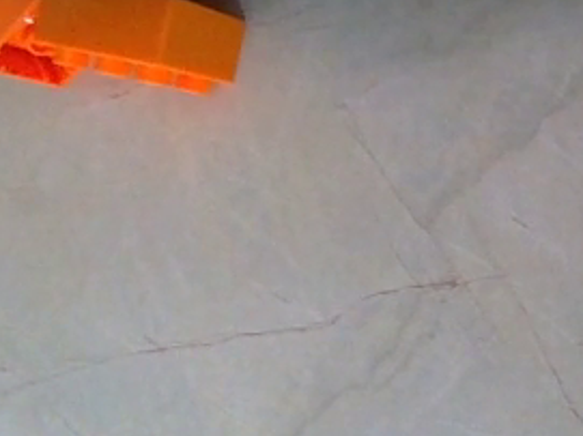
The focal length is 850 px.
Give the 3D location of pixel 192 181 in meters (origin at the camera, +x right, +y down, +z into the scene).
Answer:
(-0.028, -0.011, 0.259)

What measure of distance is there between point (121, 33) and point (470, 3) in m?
0.092

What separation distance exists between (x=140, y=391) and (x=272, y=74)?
0.337ft

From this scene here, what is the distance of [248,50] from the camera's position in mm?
250

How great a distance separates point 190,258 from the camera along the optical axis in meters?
0.258

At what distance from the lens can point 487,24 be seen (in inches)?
8.24

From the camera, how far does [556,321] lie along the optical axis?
0.646ft

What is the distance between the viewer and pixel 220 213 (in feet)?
0.828

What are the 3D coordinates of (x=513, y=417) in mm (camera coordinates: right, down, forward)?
(54, 49, 202)

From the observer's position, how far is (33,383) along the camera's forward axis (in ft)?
0.951

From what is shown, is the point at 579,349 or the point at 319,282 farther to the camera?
the point at 319,282

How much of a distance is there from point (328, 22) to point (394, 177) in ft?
0.160

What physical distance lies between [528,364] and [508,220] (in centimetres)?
3.5

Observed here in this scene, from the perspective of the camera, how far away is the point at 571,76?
0.197 metres

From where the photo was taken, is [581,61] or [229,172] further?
[229,172]

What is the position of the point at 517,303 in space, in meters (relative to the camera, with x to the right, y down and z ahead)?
(0.055, 0.021, 0.203)

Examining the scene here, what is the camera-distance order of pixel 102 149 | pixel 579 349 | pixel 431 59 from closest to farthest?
1. pixel 579 349
2. pixel 431 59
3. pixel 102 149

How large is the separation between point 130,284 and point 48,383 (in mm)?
45

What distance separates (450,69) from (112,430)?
0.150m

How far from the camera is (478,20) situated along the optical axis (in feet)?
0.691

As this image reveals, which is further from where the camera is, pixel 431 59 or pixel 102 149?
pixel 102 149

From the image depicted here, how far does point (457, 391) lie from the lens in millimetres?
210

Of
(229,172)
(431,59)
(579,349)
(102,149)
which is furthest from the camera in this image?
(102,149)
